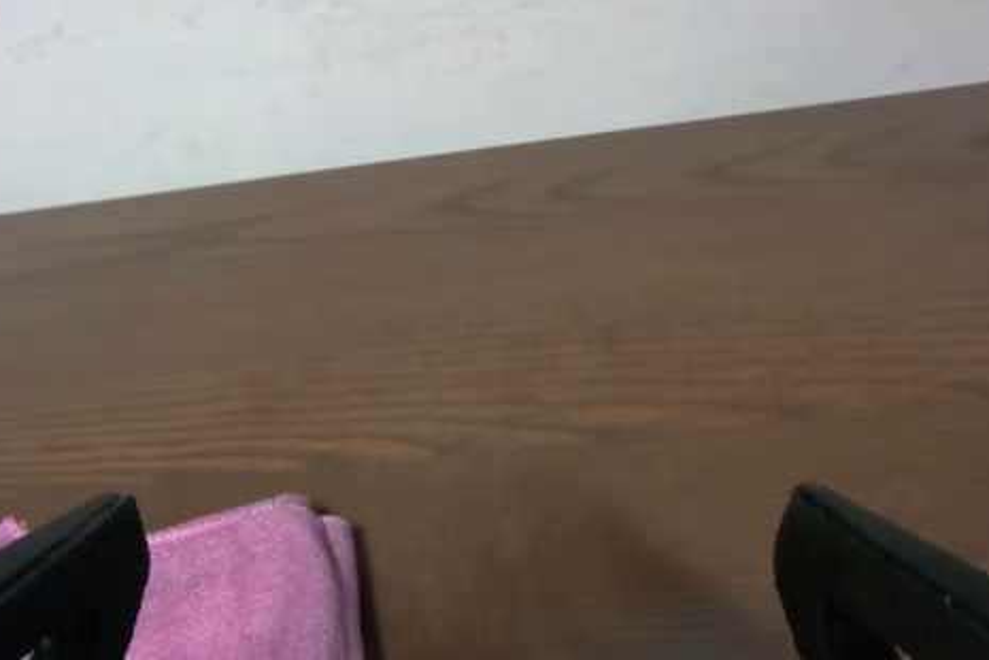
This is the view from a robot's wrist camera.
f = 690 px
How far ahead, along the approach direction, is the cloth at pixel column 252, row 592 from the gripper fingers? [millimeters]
100
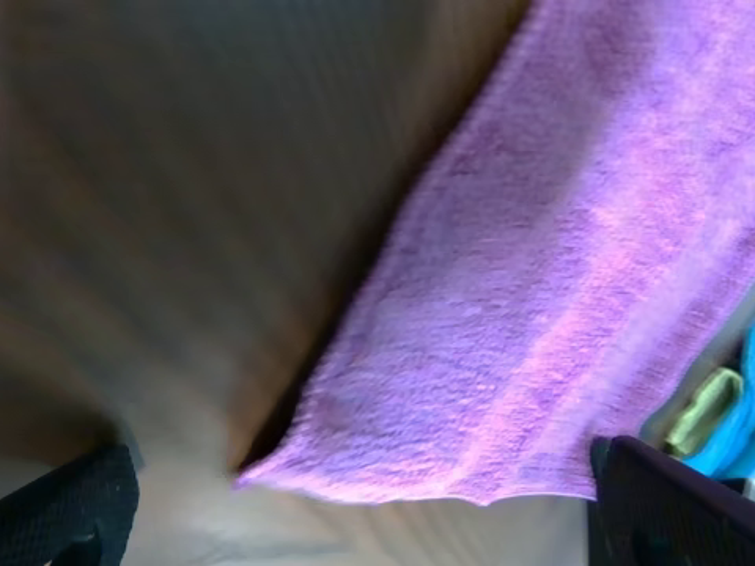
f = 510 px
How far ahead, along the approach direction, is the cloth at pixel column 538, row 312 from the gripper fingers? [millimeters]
63
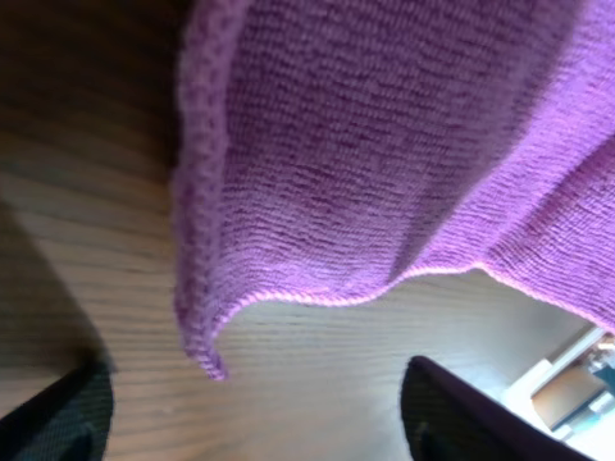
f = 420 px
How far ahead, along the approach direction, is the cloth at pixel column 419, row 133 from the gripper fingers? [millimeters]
11
